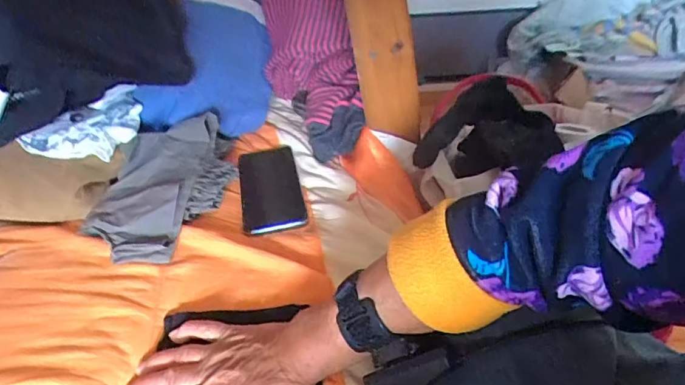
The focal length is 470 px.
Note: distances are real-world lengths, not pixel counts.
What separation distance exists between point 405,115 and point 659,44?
83.9 cm

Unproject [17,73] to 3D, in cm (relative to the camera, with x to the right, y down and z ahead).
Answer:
(-33.2, -12.2, 48.4)

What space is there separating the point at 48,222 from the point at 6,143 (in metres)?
0.104

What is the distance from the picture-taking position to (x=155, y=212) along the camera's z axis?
0.530m

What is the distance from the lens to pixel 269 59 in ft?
2.408

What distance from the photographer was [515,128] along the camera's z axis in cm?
62.6

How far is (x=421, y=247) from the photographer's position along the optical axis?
326 mm

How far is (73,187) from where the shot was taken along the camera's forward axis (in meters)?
0.582

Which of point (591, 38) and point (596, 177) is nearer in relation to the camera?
point (596, 177)

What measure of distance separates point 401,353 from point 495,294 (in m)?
0.093

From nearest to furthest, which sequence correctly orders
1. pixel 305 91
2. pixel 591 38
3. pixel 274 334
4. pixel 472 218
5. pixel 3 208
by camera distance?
pixel 472 218
pixel 274 334
pixel 3 208
pixel 305 91
pixel 591 38

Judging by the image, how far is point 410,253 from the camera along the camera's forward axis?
1.085 feet

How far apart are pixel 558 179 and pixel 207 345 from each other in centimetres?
31.3

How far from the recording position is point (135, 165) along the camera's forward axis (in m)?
0.609

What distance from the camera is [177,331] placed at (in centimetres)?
43.2

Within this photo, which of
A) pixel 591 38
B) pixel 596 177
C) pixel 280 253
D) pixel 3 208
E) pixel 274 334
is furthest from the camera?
pixel 591 38

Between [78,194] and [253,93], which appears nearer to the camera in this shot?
[78,194]

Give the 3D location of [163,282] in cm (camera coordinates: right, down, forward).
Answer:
(-18.5, 9.3, 48.8)

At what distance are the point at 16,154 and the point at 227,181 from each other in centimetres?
25.0

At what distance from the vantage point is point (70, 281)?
0.496 meters

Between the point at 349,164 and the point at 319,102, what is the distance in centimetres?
10.9

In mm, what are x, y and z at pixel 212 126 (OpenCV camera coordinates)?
(-177, -90, 642)

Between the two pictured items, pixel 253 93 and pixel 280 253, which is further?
pixel 253 93
